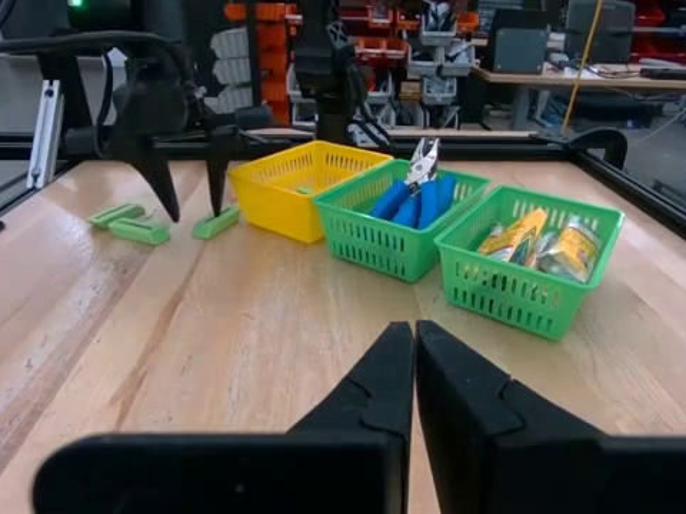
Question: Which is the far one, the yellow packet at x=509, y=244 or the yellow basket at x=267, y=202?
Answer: The yellow basket is farther.

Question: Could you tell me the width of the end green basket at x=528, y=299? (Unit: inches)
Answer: Somewhere near 4.6 in.

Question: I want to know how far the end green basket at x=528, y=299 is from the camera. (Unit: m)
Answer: It's about 0.320 m away.

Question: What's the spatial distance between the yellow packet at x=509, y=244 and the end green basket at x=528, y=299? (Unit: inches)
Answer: roughly 1.9 in

